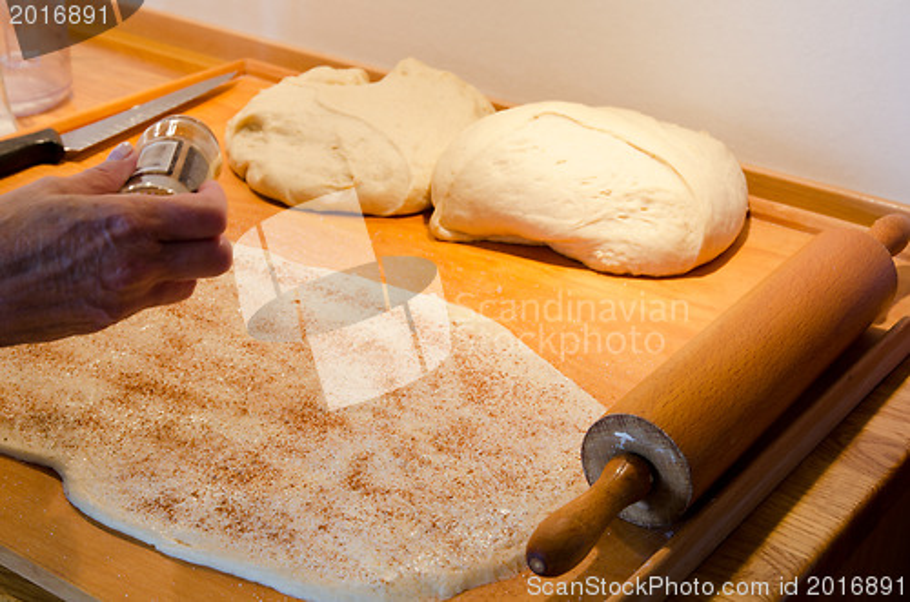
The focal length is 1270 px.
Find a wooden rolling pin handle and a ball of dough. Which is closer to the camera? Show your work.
Wooden rolling pin handle: pixel (586, 517), depth ≈ 68.2 cm
Ball of dough: pixel (590, 186), depth ≈ 104.1 cm
Compare the depths: 68.2 < 104.1
Closer: wooden rolling pin handle
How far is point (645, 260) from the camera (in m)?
1.03
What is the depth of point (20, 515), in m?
0.78
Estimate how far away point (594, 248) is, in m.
1.04
